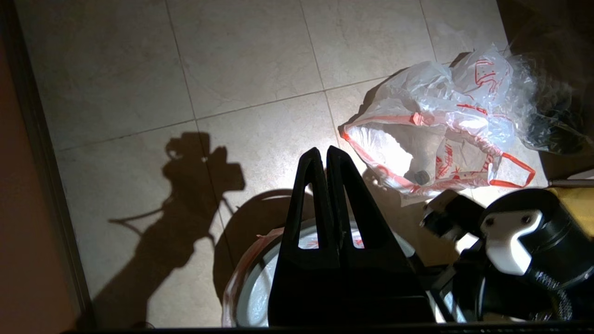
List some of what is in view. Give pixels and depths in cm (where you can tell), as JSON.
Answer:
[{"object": "bottle cap", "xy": [422, 176], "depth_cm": 65.8}, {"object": "full trash bag", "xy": [436, 135]}]

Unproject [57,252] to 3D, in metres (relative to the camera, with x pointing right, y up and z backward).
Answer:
(-0.476, -0.163, -0.598)

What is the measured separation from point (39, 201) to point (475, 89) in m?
0.888

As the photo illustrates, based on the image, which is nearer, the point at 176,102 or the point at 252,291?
the point at 252,291

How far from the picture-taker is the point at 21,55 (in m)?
0.656

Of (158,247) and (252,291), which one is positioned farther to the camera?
(158,247)

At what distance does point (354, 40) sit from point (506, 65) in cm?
31.5

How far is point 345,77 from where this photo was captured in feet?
2.283

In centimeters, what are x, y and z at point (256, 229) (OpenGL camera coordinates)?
(-9.0, -13.2, -67.8)

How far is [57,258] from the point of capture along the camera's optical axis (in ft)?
1.946

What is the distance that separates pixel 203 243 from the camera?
2.195 ft

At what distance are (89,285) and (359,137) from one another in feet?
2.216

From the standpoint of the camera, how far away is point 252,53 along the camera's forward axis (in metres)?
0.689

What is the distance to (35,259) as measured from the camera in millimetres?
540

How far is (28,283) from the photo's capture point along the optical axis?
1.680 feet

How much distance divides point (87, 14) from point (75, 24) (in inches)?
1.39

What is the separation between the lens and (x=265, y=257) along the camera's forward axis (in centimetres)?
39.3
